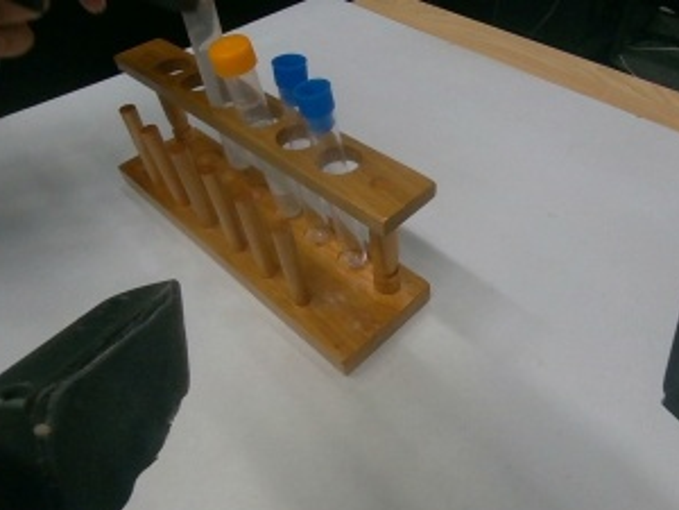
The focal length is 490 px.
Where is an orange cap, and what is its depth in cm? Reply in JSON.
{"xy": [229, 51], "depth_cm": 22.6}
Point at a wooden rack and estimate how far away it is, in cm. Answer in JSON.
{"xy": [345, 304], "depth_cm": 26.5}
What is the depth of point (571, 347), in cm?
25.9
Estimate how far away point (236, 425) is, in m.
0.238
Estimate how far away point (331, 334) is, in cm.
25.3
